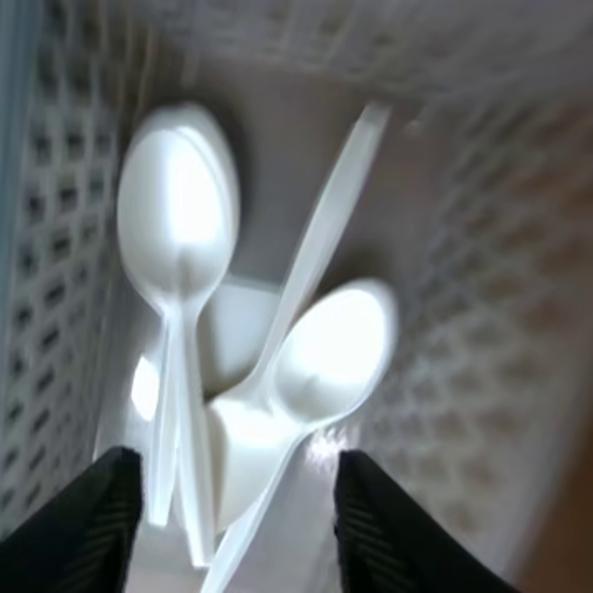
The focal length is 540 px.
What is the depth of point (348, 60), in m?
0.181
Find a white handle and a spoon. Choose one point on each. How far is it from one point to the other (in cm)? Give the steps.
White handle: at (341, 191), depth ≈ 19.1 cm
Spoon: at (180, 208), depth ≈ 17.7 cm
Difference across the image ≈ 5.7 cm
Depth difference = 19.1 - 17.7 = 1.4 cm
Total distance = √(difference across the image² + depth difference²) = √(5.7² + 1.4²) = 5.9 cm
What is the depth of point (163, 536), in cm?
23.9
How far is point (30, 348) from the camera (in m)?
0.139
